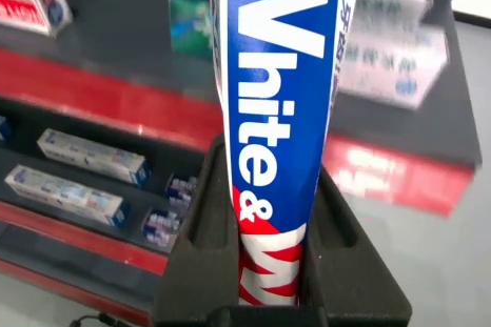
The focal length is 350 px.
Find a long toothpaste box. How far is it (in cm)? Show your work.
Position in the image: (65, 148)
Edges: (39, 139), (149, 173)
Span in pixels = sqrt((149 - 39)**2 + (173 - 139)**2) = 115 px
Actual span ~ 26.2 cm
Depth = focal length * actual span / span in pixels = 350 * 26.2 / 115 = 79.7 cm
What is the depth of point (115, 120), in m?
0.28
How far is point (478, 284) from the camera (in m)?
1.22
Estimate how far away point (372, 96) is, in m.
0.29
